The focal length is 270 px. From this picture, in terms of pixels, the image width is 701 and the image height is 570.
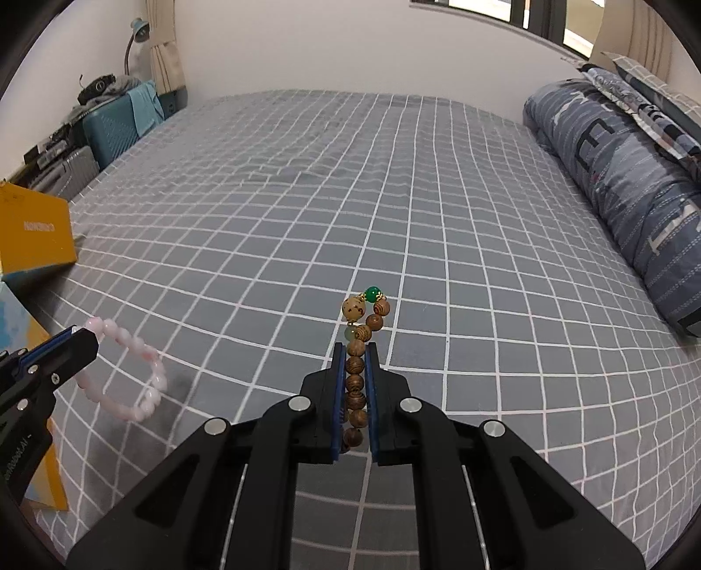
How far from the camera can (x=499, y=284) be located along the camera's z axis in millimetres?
287

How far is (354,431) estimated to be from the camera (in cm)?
10.0

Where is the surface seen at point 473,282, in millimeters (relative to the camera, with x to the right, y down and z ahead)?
(131, -3, 286)

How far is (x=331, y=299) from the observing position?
0.848 ft

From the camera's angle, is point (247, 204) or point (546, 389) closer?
point (546, 389)

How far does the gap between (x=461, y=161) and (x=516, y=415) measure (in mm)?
548

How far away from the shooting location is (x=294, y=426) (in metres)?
0.064

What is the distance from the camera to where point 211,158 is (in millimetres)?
527

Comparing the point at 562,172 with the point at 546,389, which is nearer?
the point at 546,389

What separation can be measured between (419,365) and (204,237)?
31.0cm

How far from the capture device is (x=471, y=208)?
0.410m

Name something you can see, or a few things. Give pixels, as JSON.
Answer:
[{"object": "rolled blue-grey quilt", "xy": [621, 175]}, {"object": "brown wooden bead bracelet", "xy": [357, 376]}, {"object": "pink bead bracelet", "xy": [131, 373]}]

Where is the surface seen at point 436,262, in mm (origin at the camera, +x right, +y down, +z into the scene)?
(92, -27, 307)

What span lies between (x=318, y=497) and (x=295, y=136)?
27.96 inches

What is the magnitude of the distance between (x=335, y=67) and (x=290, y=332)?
0.963 meters

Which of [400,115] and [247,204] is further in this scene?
[400,115]

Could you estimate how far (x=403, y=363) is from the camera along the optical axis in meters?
0.214

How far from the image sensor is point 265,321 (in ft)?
0.777
